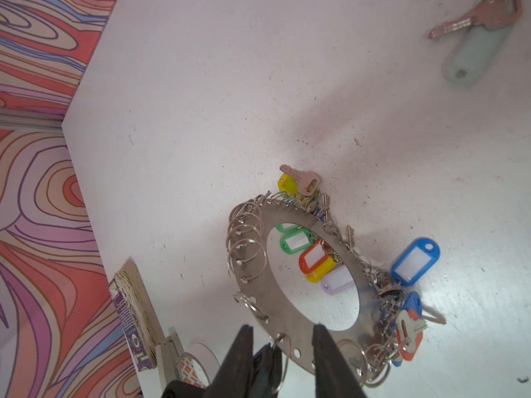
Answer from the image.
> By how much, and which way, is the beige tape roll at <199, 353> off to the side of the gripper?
Left: 14.4cm.
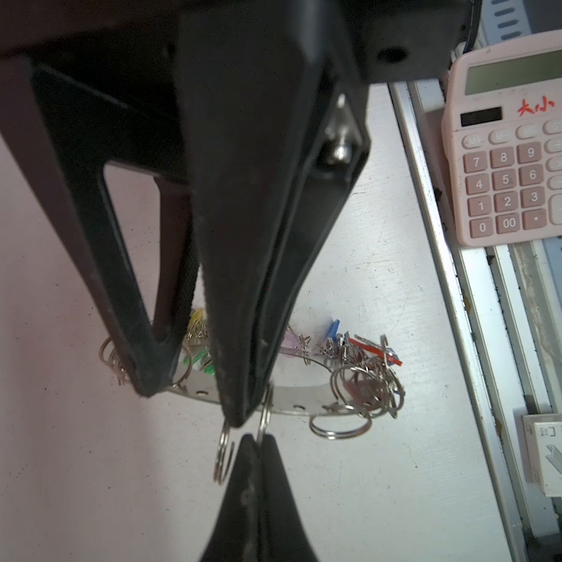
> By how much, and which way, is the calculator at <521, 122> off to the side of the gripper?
Right: 21.8cm.
